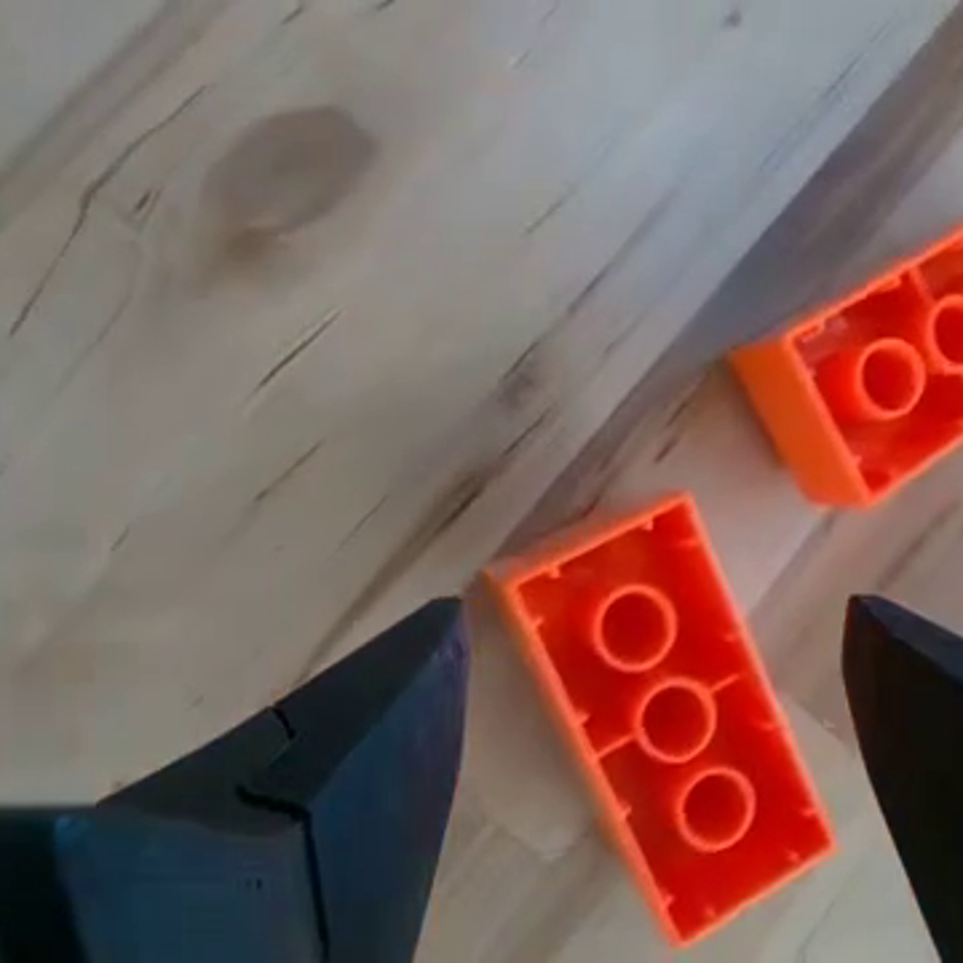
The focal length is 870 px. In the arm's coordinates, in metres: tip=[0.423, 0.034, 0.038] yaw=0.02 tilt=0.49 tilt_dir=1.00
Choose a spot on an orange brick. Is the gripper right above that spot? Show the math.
Orange brick: at (667, 710)
Spot straight below the gripper: (607, 614)
Gap right in the picture ≈ 0.011 m
Gap up in the picture ≈ -0.016 m
Picture right, in the arm's axes = (cos(yaw), sin(yaw)) = (cos(0.02), sin(0.02)) = (1.000, 0.020)
Picture up, in the arm's axes = (-sin(yaw), cos(yaw)) = (-0.020, 1.000)
Move = gap right × picture right + gap up × picture up = 0.011 × (1.000, 0.020) + (-0.016) × (-0.020, 1.000) = (0.011, -0.016) m
Target = tip + move = (0.423, 0.034) + (0.011, -0.016) = (0.434, 0.018) m
Distance to move = √(0.011² + (-0.016)²) = 0.019 m
Lined up (within 0.02 m)? 0.019 < 0.02, so yes
